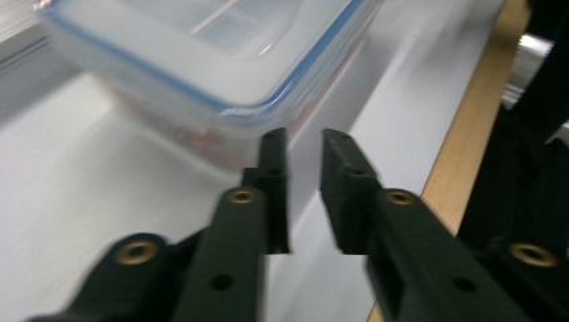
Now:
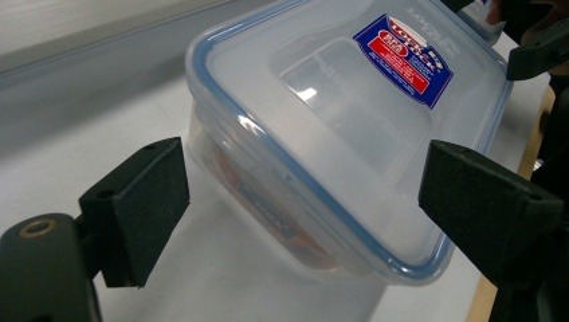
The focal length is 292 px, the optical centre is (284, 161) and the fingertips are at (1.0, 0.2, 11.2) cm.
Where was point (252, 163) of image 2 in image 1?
[116, 79]
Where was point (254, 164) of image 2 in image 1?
[117, 79]
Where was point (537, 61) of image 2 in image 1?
out of view
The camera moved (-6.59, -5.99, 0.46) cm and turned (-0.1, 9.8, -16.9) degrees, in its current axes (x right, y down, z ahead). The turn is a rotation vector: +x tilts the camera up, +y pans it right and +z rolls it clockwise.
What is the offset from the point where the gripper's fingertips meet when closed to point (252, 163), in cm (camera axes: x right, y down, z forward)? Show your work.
Same point in image 1: (116, 79)
Lens distortion: small
Without the rotation = (116, 79) rotated by (0.1, -9.8, 16.9) degrees = (79, 10)
Parallax in x = 79 - 252 = -173 px
Pixels from centre = 79 - 284 = -205 px
Depth = (focal length * move right - pixels from centre * move ahead) / parallax = (292 * (-6.59) - (-205) * 0.46) / (-173) = (-1924.28 - (-94.3)) / (-173) = -1829.98 / (-173) = 10.6 cm
Right of the camera = (x - centre x) * depth / focal length = (252 - 284) * 10.6 / 292 = -1.2 cm
Down from the camera = (y - centre y) * depth / focal length = (163 - 161) * 10.6 / 292 = 0.1 cm
From the fingertips = (right, down, depth) - fingertips = (-1.2, 0.1, 10.6) - (1.0, 0.2, 11.2) = (-2.2, -0.1, -0.6) cm
Between the fingers? maybe
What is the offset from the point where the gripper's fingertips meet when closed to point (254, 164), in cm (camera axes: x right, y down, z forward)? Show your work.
Same point in image 1: (117, 79)
Lens distortion: small
Without the rotation = (117, 79) rotated by (0.1, -9.8, 16.9) degrees = (80, 11)
Parallax in x = 80 - 254 = -174 px
Pixels from centre = 80 - 284 = -204 px
Depth = (focal length * move right - pixels from centre * move ahead) / parallax = (292 * (-6.59) - (-204) * 0.46) / (-174) = (-1924.28 - (-93.84)) / (-174) = -1830.44 / (-174) = 10.5 cm
Right of the camera = (x - centre x) * depth / focal length = (254 - 284) * 10.5 / 292 = -1.1 cm
Down from the camera = (y - centre y) * depth / focal length = (164 - 161) * 10.5 / 292 = 0.1 cm
From the fingertips = (right, down, depth) - fingertips = (-1.1, 0.1, 10.5) - (1.0, 0.2, 11.2) = (-2.1, -0.1, -0.7) cm
Between the fingers? maybe
